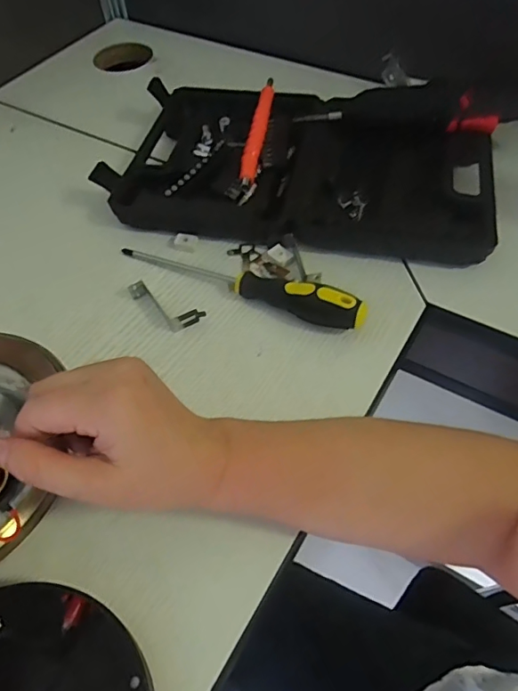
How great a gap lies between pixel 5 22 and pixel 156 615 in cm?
77.1

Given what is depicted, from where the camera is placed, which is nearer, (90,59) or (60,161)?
(60,161)

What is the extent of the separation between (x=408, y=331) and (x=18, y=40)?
0.690 m

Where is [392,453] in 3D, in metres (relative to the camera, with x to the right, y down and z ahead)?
(0.076, 0.062, 0.289)

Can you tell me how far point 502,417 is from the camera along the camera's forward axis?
1.709ft

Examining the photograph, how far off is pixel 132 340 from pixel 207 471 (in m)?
0.178

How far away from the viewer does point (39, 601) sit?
0.274 metres

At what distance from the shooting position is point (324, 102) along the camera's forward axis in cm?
53.6

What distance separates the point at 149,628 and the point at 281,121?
46.1 cm

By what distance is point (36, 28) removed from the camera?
2.344ft

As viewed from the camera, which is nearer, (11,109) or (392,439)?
(392,439)

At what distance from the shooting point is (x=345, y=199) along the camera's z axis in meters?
0.472

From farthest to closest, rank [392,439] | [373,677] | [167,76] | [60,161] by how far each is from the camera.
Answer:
1. [167,76]
2. [60,161]
3. [373,677]
4. [392,439]

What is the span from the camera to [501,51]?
1.887 feet

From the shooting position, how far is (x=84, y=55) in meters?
0.694

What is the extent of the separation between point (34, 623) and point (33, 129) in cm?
53.0

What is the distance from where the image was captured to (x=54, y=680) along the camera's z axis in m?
0.265

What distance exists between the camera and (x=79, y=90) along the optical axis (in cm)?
64.3

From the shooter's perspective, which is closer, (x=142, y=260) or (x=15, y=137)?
(x=142, y=260)

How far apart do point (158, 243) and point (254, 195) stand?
4.00 inches

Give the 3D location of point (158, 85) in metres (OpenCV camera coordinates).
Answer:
(-0.109, -0.281, 0.549)

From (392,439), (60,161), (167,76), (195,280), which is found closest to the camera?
(392,439)

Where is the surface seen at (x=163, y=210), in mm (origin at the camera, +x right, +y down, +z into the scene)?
(-88, -124, 466)
